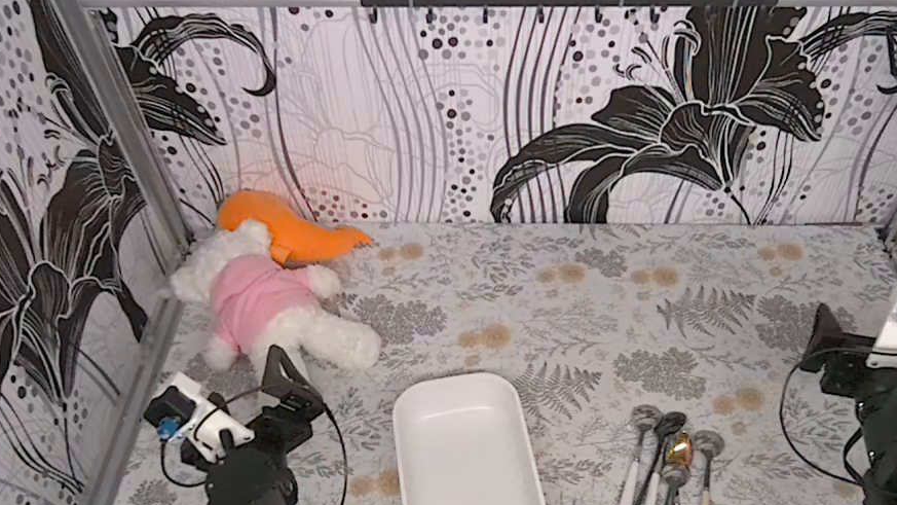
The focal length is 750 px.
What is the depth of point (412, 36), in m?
1.014
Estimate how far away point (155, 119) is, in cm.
109.6
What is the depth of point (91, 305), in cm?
102.8
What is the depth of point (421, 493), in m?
0.941
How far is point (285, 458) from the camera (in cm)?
75.1
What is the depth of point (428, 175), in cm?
119.5
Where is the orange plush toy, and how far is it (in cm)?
(293, 236), 117.4 cm
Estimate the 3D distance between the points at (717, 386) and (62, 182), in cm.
90.5
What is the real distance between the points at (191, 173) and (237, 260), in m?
0.215
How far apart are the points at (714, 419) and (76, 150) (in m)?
0.917
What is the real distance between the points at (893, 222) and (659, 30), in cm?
54.7
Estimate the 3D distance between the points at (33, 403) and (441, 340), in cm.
51.9
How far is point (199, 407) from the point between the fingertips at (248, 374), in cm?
12.2
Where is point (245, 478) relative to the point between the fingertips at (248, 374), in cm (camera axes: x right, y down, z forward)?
6.1, 6.8, -18.8
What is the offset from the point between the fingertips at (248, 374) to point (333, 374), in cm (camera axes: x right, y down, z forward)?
3.6, 2.5, 25.3
